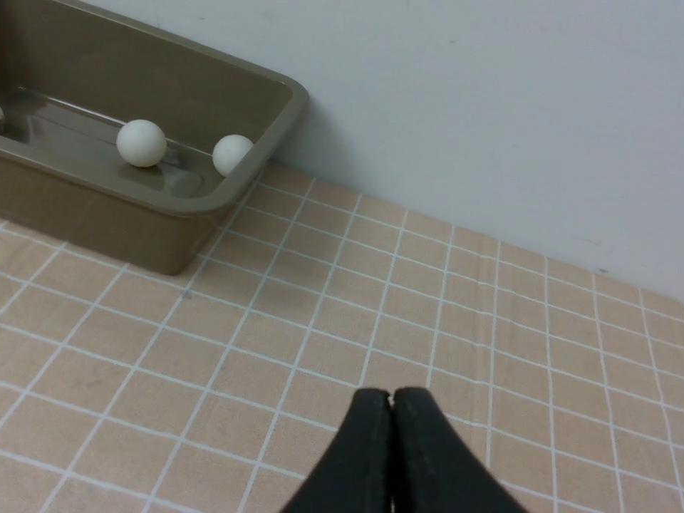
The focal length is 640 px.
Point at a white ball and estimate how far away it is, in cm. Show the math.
Location: (142, 137)
Edge pixels: (125, 160), (158, 126)
Size in the image = sqrt((158 - 125)^2 + (160 - 126)^2) = 47 px
True size ≈ 4.0 cm
Distance = focal length * true size / size in the image = 640 * 4.0 / 47 = 54.5 cm
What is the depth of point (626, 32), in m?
0.501
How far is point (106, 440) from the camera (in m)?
0.377
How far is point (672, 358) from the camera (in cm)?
57.3
